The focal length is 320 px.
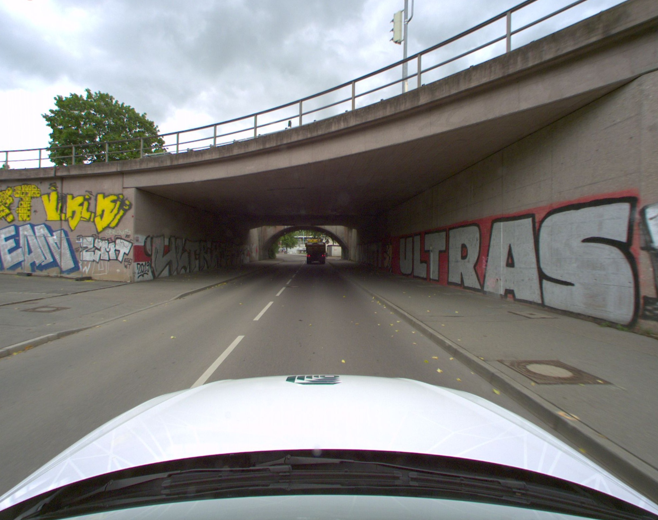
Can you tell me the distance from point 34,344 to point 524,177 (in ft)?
38.0

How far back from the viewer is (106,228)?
14.8 m

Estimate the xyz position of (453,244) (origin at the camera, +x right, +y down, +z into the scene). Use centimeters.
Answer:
(495, -60, 1336)

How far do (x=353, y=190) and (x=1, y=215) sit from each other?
1816cm

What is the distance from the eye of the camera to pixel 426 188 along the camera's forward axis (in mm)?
16181

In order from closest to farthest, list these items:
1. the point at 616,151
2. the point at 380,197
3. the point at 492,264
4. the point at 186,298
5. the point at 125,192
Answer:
1. the point at 616,151
2. the point at 492,264
3. the point at 186,298
4. the point at 125,192
5. the point at 380,197

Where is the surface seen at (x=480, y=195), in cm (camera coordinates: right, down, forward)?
(509, -217, 1133)

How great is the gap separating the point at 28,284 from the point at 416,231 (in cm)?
1797

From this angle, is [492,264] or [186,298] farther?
[186,298]

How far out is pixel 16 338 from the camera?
17.7 feet

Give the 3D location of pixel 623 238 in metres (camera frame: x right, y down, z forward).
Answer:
(5.35, -0.40, 6.29)

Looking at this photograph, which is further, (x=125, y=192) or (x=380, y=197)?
(x=380, y=197)

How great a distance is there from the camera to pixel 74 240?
15232 mm

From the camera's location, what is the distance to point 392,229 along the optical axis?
2369 cm

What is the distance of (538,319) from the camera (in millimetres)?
7243

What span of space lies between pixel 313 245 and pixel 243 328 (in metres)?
35.2

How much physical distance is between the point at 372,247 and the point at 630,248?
2538 centimetres

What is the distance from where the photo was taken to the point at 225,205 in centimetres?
2135

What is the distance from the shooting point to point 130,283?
14.3 metres

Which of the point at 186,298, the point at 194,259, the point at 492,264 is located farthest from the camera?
the point at 194,259

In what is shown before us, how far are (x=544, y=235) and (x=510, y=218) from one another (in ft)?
4.78

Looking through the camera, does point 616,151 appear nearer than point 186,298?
Yes

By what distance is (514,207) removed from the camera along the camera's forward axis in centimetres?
948
